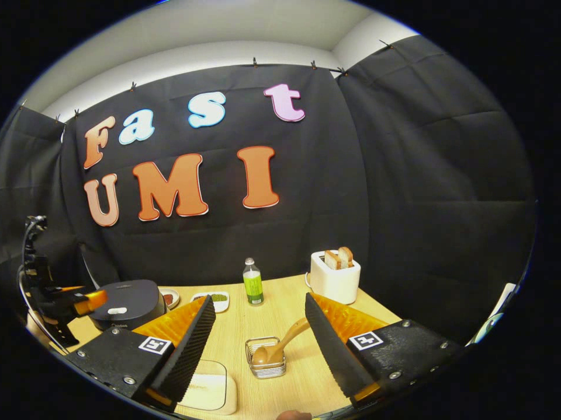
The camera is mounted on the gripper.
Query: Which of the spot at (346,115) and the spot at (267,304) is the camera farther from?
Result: The spot at (346,115)
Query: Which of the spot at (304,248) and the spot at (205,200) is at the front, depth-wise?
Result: The spot at (205,200)
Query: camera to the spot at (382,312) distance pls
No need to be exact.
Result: 17 inches
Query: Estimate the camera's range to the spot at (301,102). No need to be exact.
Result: 33 inches
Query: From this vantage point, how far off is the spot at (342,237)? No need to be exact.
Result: 37 inches
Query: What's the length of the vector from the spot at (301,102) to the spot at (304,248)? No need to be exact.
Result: 34 inches
